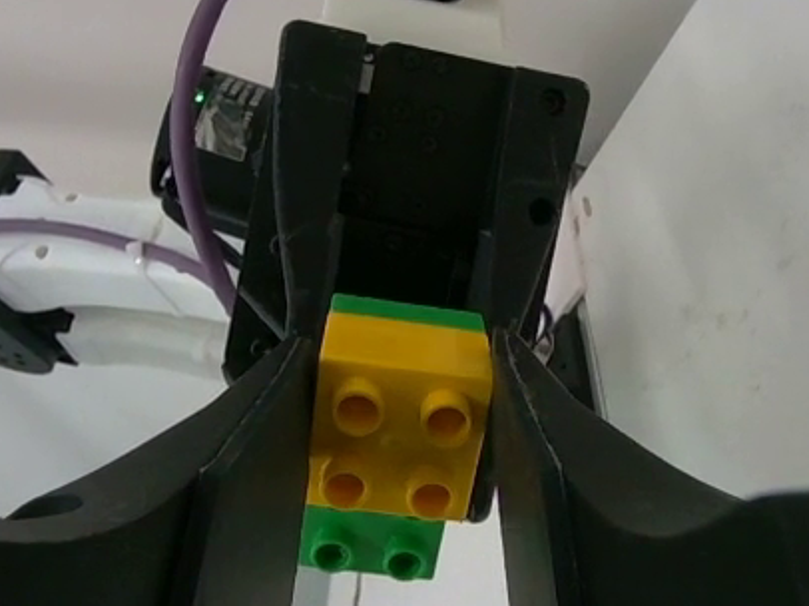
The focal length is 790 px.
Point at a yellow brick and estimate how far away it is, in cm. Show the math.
Pixel: (403, 385)
Edge pixels: (388, 514), (411, 324)
Size in the image = sqrt((411 - 388)^2 + (514 - 324)^2) = 191 px
Real size ≈ 3.6 cm
Depth = focal length * real size / size in the image = 790 * 3.6 / 191 = 14.9 cm
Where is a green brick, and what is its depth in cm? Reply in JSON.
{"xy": [359, 541], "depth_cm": 16.4}
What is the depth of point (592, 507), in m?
0.068
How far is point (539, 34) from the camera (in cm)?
69.5
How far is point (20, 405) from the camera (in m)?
1.009
